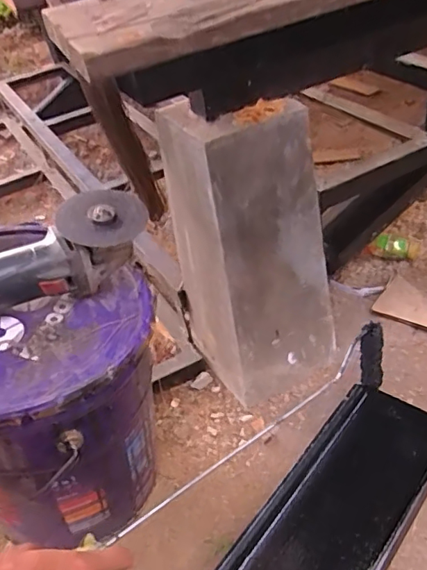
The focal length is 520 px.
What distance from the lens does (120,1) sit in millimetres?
473

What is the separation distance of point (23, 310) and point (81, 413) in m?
0.147

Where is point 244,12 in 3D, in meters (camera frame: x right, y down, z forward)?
(0.028, -0.218, 0.465)

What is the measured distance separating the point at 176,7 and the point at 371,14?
0.219 metres

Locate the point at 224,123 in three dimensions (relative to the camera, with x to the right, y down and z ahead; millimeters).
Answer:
(18, -205, 721)

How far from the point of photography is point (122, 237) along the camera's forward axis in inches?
23.22

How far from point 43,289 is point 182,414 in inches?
17.26

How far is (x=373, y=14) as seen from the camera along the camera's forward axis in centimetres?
56.4

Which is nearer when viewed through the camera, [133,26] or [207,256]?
[133,26]

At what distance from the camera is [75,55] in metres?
0.427

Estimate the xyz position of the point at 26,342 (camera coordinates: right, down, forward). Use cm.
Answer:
(-19.8, 6.5, 57.7)

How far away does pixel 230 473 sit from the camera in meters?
0.813

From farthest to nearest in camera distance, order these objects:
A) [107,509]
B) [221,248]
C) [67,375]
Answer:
1. [221,248]
2. [107,509]
3. [67,375]

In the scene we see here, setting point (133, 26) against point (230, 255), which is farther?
point (230, 255)

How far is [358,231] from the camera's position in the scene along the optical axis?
116.8cm

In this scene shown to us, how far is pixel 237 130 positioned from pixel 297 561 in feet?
1.759

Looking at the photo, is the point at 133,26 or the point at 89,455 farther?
the point at 89,455

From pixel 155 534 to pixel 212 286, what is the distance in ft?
1.307

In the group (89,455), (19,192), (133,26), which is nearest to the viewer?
(133,26)

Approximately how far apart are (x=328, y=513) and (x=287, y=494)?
0.057m

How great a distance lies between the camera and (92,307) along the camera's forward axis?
0.621 metres

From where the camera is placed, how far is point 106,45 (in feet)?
1.409

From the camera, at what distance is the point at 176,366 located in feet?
3.274
